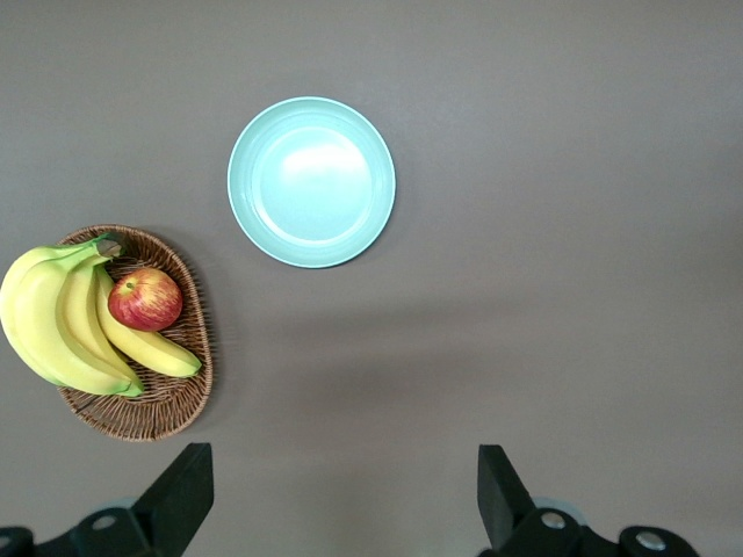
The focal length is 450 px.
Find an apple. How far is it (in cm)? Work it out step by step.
Position in the image: (145, 301)
Edges: (121, 277), (170, 325)
Size in pixels = sqrt((170 - 121)^2 + (325 - 277)^2) = 69 px
Real size ≈ 7.7 cm
Distance from the camera = focal length * real size / size in pixels = 450 * 7.7 / 69 = 50.2 cm
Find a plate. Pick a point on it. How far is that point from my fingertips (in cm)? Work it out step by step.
Where the fingertips would meet: at (346, 453), depth ≈ 16.4 cm
Plate: at (310, 173), depth ≈ 54.4 cm
Ahead = object depth - fingertip depth = 54.4 - 16.4 = 38.0 cm
Right of the fingertips ≈ -6.8 cm
Down from the fingertips ≈ -19.5 cm
Distance = sqrt(ahead^2 + right^2 + down^2) = sqrt(38.0^2 + (-6.8)^2 + (-19.5)^2) = 43.2 cm
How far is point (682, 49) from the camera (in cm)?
52.1
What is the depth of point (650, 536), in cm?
9.5
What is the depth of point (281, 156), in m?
0.540
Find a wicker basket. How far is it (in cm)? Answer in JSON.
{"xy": [168, 405], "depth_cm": 58.7}
